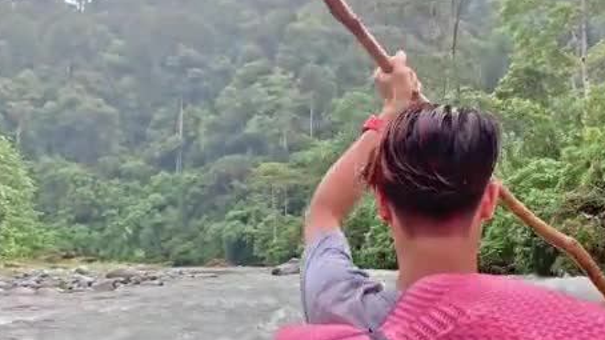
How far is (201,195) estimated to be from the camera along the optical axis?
23.6 meters

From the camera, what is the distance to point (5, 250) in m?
17.1

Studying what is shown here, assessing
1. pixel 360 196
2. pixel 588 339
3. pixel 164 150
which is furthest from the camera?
pixel 164 150

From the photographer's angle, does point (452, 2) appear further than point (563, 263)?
Yes

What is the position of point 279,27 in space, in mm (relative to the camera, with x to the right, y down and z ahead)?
(-764, -4659, 30109)

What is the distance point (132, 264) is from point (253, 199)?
370 centimetres

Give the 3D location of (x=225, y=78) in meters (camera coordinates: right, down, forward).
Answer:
(-2.56, -3.07, 30.73)

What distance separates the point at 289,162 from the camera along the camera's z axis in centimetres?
2177

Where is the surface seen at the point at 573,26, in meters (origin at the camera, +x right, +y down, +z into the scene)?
(3.55, -1.88, 12.21)

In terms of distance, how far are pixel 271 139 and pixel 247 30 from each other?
851 cm

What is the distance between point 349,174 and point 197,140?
26.9 metres

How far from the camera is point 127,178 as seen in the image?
26949 mm

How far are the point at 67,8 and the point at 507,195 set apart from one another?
1490 inches

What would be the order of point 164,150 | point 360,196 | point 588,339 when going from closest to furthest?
point 588,339 < point 360,196 < point 164,150

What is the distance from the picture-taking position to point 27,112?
2766 centimetres

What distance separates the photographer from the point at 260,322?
17.1 ft

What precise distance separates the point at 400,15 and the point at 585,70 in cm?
456

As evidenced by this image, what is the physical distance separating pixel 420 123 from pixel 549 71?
11.9 meters

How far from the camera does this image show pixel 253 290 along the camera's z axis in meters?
7.68

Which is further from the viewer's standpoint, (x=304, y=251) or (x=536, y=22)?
(x=536, y=22)

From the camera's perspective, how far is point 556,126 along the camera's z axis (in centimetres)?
1047

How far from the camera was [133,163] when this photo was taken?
1066 inches

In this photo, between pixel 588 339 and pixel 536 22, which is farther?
pixel 536 22
